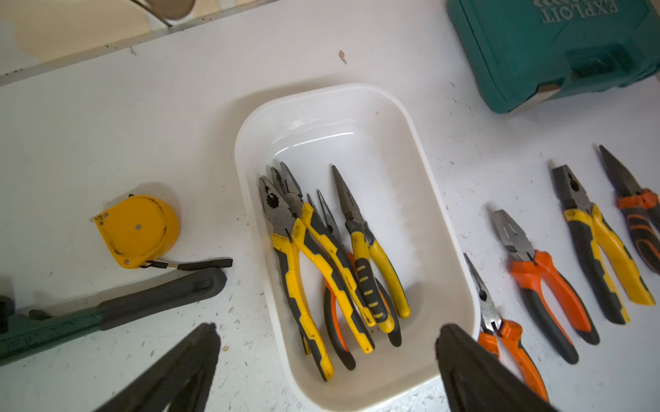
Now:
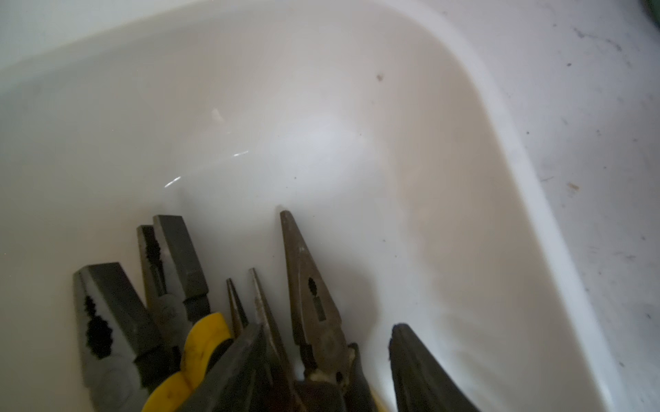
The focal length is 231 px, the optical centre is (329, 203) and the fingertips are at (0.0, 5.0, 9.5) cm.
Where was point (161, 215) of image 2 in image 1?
[282, 162]
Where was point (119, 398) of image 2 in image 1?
[283, 221]
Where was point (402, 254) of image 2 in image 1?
[383, 185]
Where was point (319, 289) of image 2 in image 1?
[351, 194]
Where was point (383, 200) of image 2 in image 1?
[375, 162]
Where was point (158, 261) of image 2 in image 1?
[282, 181]
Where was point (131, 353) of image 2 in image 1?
[287, 205]
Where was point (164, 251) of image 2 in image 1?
[287, 176]
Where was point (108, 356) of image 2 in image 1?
[277, 207]
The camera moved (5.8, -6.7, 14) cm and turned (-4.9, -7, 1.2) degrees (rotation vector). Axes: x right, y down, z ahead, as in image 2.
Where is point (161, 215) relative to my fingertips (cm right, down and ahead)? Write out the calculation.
In image 1: (282, 162)
Lens distortion: small
Corrected for the turn = (282, 162) rotated by (4.9, 7, -1.2) degrees = (309, 143)
Parallax in x = 309 - 161 = 148 px
Pixels from centre = 309 - 329 = -20 px
Depth = (focal length * move right - pixels from centre * move ahead) / parallax = (231 * 5.8 - (-20) * 14) / 148 = (1339.8 - (-280)) / 148 = 1619.8 / 148 = 10.9 cm
Right of the camera = (x - centre x) * depth / focal length = (161 - 329) * 10.9 / 231 = -7.9 cm
Down from the camera = (y - centre y) * depth / focal length = (215 - 203) * 10.9 / 231 = 0.6 cm
From the fingertips = (right, down, depth) - fingertips = (-7.9, 0.6, 10.9) - (0.0, 5.0, 9.5) = (-7.9, -4.4, 1.4) cm
If I closed now, would that point be between the fingertips? no
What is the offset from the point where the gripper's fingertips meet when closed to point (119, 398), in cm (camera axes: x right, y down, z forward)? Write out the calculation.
In image 1: (283, 221)
Lens distortion: small
Corrected for the turn = (283, 221) rotated by (4.9, 7, -1.2) degrees = (312, 202)
Parallax in y = 202 - 398 = -196 px
Pixels from centre = 202 - 203 = -1 px
Depth = (focal length * move down - pixels from centre * move ahead) / parallax = (231 * (-6.7) - (-1) * 14) / (-196) = (-1547.7 - (-14)) / (-196) = -1533.7 / (-196) = 7.8 cm
Right of the camera ≈ -7.1 cm
Down from the camera ≈ 6.2 cm
From the fingertips = (right, down, depth) - fingertips = (-7.1, 6.2, 7.8) - (0.0, 5.0, 9.5) = (-7.1, 1.2, -1.7) cm
If I closed now, would that point be between the fingertips? no
